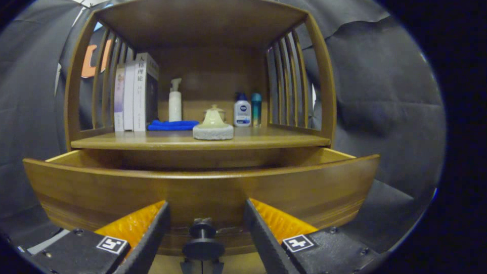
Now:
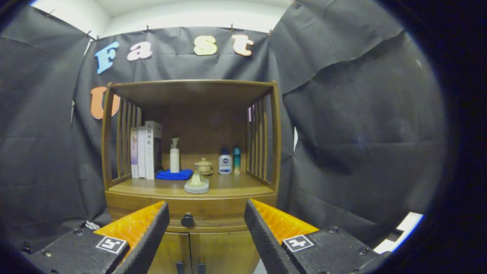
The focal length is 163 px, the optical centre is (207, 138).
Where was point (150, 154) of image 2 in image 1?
[141, 95]
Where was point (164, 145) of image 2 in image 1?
[161, 90]
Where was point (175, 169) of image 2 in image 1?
[176, 118]
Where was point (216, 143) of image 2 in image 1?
[229, 91]
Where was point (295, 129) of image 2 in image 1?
[312, 87]
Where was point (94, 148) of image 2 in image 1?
[80, 112]
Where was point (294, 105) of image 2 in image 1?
[312, 61]
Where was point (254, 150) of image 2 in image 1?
[282, 94]
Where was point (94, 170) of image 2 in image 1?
hidden
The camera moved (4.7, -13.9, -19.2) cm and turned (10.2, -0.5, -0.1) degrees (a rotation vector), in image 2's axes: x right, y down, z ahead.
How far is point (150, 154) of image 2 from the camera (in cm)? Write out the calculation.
Same point in image 1: (141, 95)
Lens distortion: too large to triangulate
Depth ≈ 63.6 cm
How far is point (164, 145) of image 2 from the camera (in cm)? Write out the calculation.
Same point in image 1: (161, 90)
Lens distortion: too large to triangulate
Depth ≈ 79.1 cm
